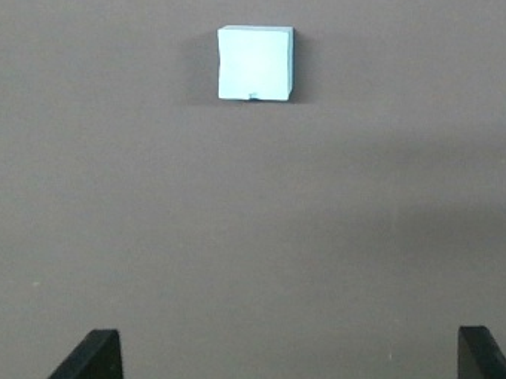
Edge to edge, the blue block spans 64 mm.
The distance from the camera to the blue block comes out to 511 mm.
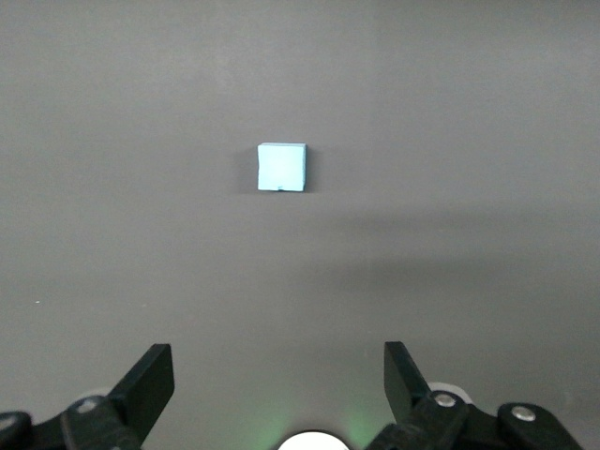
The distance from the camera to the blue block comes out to 507 mm.
